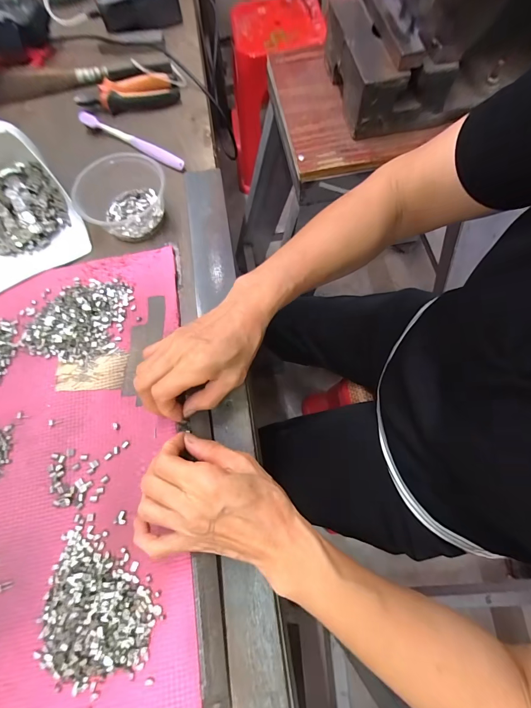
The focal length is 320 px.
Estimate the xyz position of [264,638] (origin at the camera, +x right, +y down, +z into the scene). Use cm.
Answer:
(-0.1, 23.5, 26.9)

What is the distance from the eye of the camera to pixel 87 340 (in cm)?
35.1

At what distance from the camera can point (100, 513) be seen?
29.7 centimetres

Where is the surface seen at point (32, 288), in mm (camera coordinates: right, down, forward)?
(-275, -78, 384)

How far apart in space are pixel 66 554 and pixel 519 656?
36.7 cm

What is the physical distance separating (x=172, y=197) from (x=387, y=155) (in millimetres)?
328

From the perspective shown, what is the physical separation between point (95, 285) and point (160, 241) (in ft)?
0.321

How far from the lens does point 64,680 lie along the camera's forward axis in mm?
254

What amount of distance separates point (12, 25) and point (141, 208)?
41.7 centimetres

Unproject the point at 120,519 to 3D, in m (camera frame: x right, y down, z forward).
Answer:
(-0.130, 0.149, 0.292)

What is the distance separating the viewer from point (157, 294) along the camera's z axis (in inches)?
14.70

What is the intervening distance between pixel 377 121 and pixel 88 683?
2.323 ft

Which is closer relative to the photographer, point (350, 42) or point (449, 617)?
point (449, 617)

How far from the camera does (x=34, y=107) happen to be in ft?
1.686

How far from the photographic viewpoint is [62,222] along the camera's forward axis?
0.413 meters

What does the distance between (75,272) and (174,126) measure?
27.7cm

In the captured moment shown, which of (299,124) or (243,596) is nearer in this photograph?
(243,596)

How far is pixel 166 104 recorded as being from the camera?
49.8cm

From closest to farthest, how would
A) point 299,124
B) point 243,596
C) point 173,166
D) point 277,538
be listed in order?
point 277,538 → point 243,596 → point 173,166 → point 299,124

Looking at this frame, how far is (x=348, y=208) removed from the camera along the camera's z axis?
0.321 meters

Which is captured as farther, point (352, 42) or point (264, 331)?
point (352, 42)

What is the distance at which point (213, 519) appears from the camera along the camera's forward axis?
0.235 metres

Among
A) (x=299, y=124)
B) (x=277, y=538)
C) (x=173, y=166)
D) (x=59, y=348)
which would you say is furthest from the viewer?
(x=299, y=124)
